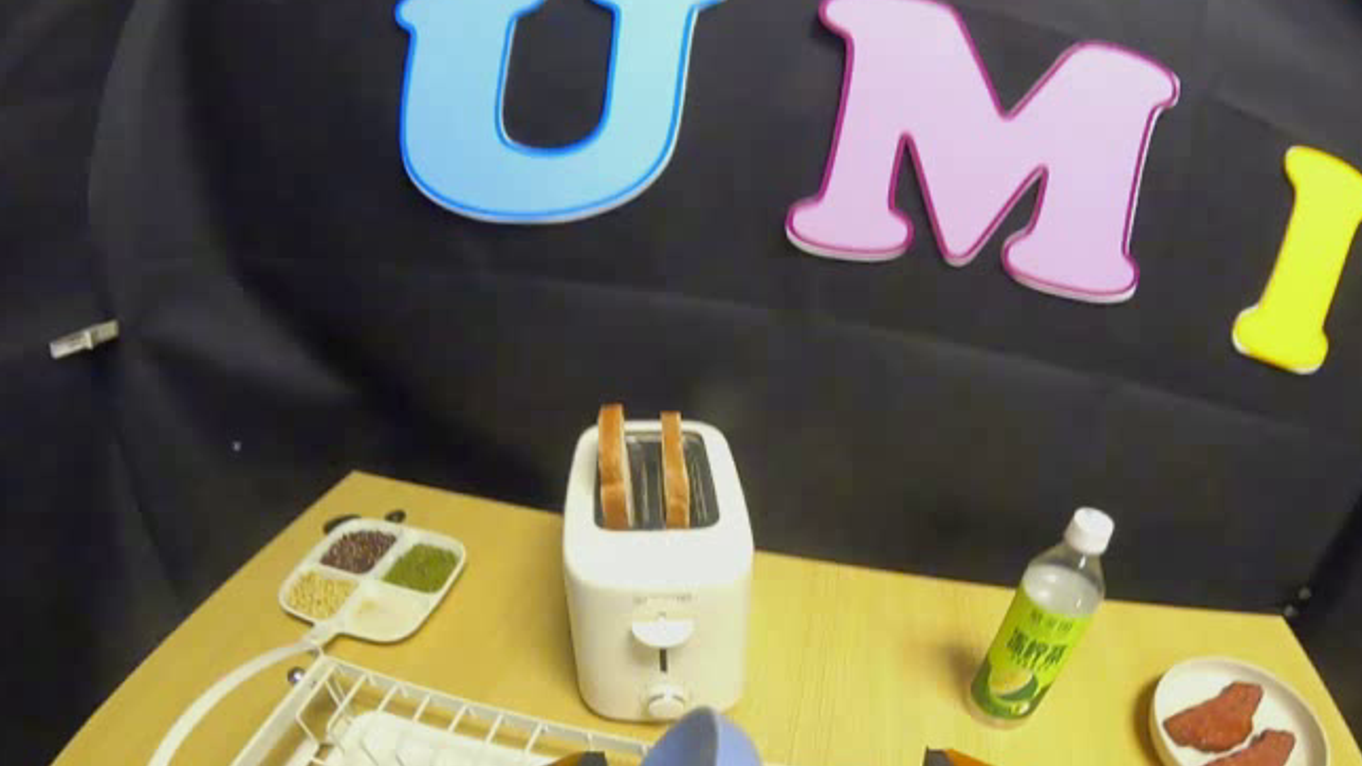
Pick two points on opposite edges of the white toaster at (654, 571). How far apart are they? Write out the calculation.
True size ≈ 11.1 cm
Edges: (565, 571), (751, 571)
Size in pixels = 751 − 565 = 186 px
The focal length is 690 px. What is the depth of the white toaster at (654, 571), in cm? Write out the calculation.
Depth = focal length × true size ÷ size in pixels = 690 × 11.1 ÷ 186 = 41.2 cm
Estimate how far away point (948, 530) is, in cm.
76.2
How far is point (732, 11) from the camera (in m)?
0.466
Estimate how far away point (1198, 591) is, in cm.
82.4
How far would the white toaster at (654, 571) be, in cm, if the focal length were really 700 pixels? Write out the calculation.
Depth = focal length × true size ÷ size in pixels = 700 × 11.1 ÷ 186 = 41.8 cm
